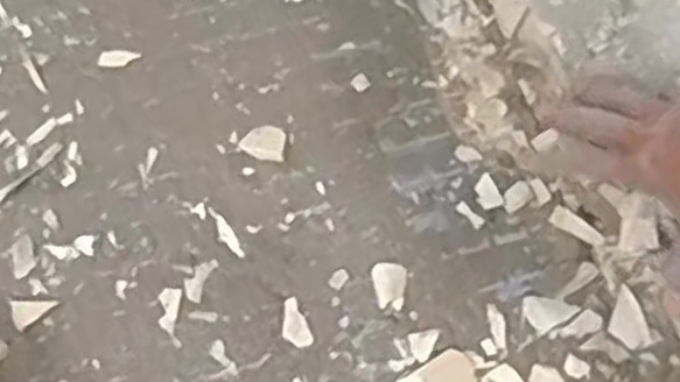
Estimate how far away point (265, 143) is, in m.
0.667
